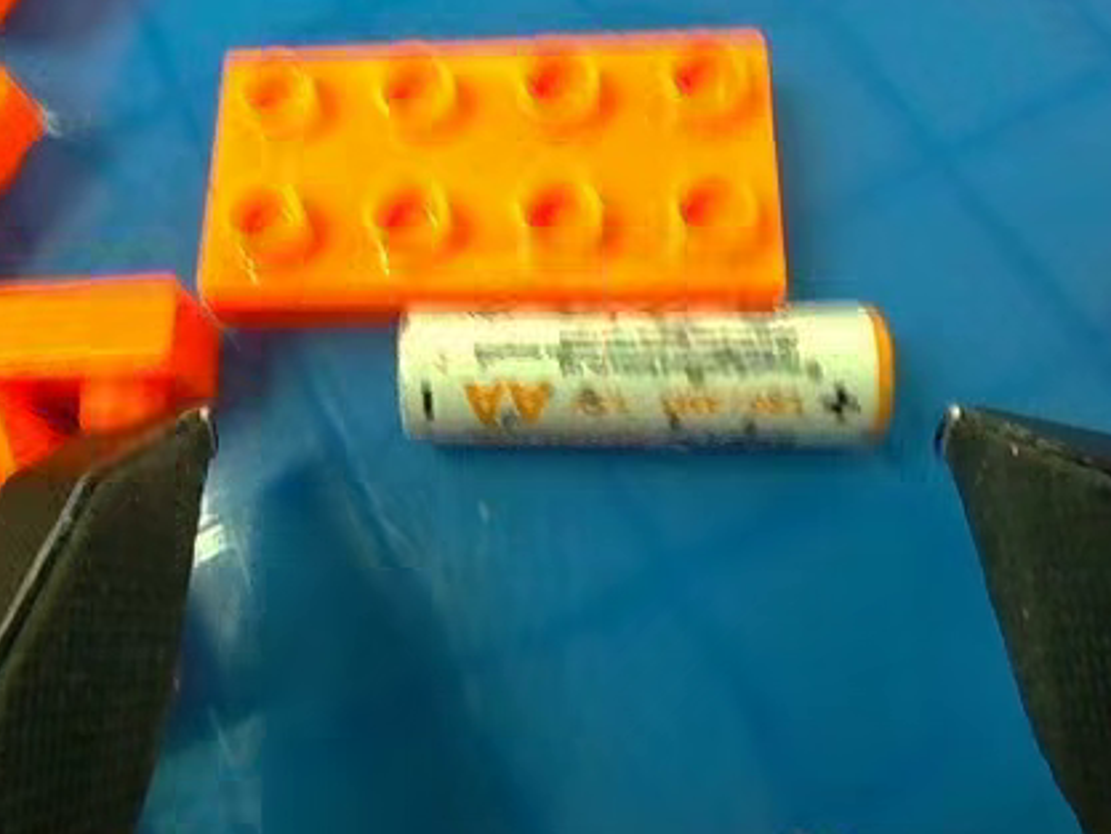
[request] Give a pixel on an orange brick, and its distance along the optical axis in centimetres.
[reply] x=496, y=171, 11.7 centimeters
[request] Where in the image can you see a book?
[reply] not in view
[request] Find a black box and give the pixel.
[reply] no black box visible
